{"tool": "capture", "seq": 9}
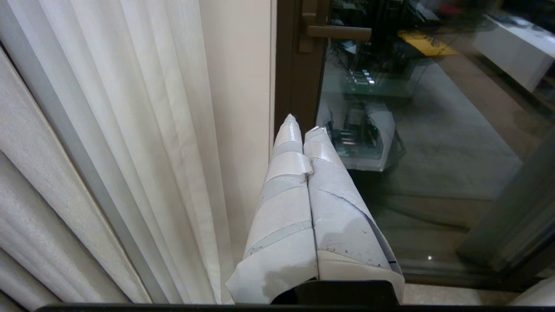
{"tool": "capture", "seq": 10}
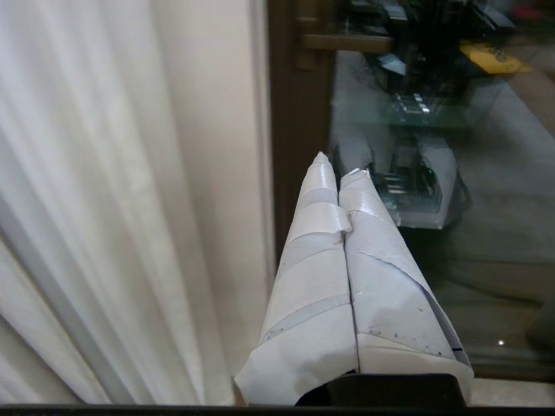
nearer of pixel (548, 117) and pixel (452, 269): Pixel (548, 117)
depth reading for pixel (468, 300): 0.90 meters
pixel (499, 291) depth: 0.87 meters
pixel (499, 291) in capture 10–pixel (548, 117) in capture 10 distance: 0.47 meters
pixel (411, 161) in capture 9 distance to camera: 0.76 meters
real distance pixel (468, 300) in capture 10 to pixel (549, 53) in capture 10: 0.60 meters
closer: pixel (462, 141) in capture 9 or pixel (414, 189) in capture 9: Pixel (462, 141) in capture 9
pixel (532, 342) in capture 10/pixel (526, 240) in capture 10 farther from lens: Pixel (532, 342) in capture 10
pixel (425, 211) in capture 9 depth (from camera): 0.88 meters
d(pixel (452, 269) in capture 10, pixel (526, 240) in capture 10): 0.17 meters
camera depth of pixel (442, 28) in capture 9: 0.52 meters
